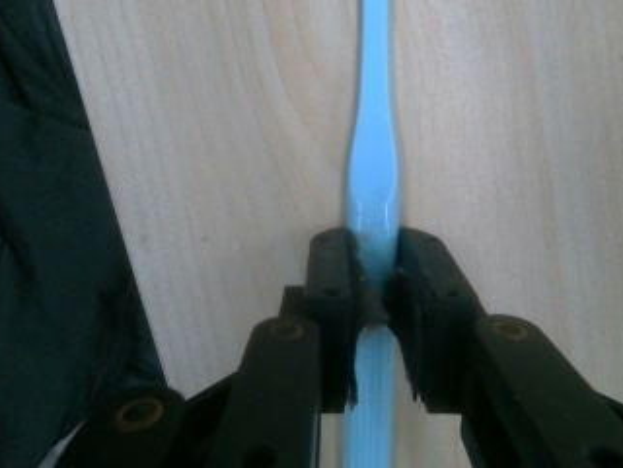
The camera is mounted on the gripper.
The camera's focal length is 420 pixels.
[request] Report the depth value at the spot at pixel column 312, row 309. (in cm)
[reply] Roughly 7.2 cm.
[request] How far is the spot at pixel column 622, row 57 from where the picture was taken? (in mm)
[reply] Roughly 99 mm.
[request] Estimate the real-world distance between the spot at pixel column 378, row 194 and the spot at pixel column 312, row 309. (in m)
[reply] Roughly 0.044 m.
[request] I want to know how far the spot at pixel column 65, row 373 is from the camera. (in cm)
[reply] Roughly 21.3 cm.
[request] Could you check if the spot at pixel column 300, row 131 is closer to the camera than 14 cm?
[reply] Yes.
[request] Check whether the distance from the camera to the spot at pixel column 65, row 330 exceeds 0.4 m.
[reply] No.
